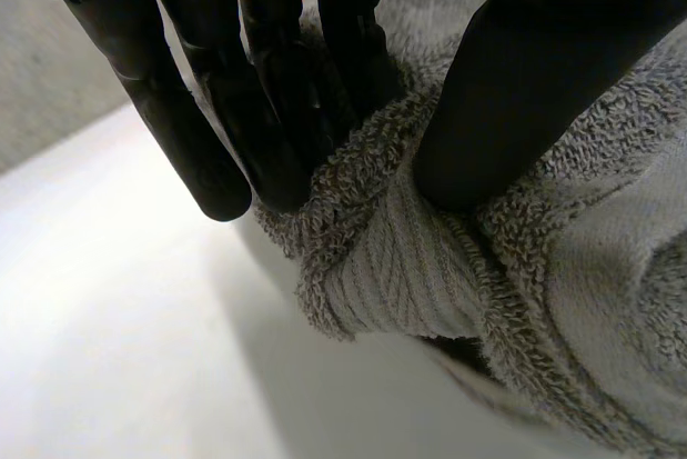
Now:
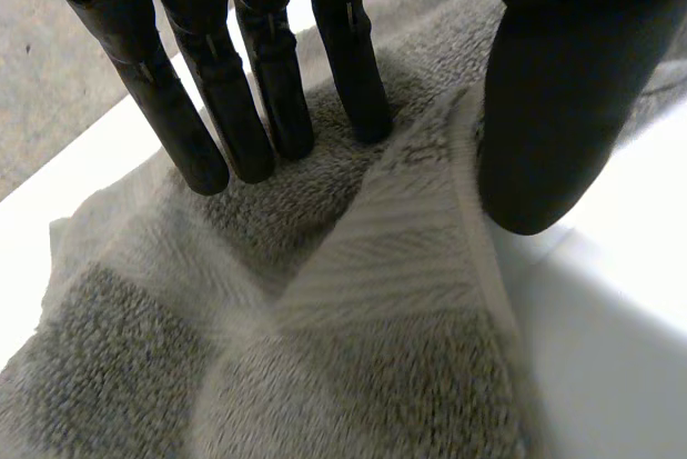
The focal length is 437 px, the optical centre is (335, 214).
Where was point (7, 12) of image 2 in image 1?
[23, 28]
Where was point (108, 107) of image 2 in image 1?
[96, 117]
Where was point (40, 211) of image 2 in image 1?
[18, 199]
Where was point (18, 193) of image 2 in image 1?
[1, 180]
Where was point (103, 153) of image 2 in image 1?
[83, 158]
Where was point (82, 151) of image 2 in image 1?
[66, 153]
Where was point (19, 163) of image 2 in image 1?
[10, 153]
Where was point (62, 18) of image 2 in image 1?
[70, 39]
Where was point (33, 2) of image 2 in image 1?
[48, 23]
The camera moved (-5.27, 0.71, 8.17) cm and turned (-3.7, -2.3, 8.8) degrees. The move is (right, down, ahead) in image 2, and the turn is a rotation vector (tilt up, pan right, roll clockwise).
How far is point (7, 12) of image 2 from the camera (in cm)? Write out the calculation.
In image 1: (23, 28)
Lens distortion: small
Without the rotation = (23, 28) rotated by (3.7, 2.3, -8.8) degrees = (15, 49)
Parallax in y = 49 - 12 = 37 px
Pixels from centre = 49 - 214 = -165 px
Depth = (focal length * move down - pixels from centre * move ahead) / parallax = (437 * 0.71 - (-165) * 8.17) / 37 = (310.27 - (-1348.05)) / 37 = 1658.32 / 37 = 44.8 cm
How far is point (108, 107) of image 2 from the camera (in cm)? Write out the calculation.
In image 1: (96, 117)
Lens distortion: small
Without the rotation = (96, 117) rotated by (3.7, 2.3, -8.8) degrees = (101, 126)
Parallax in y = 126 - 107 = 19 px
Pixels from centre = 126 - 214 = -88 px
Depth = (focal length * move down - pixels from centre * move ahead) / parallax = (437 * 0.71 - (-88) * 8.17) / 19 = (310.27 - (-718.96)) / 19 = 1029.23 / 19 = 54.2 cm
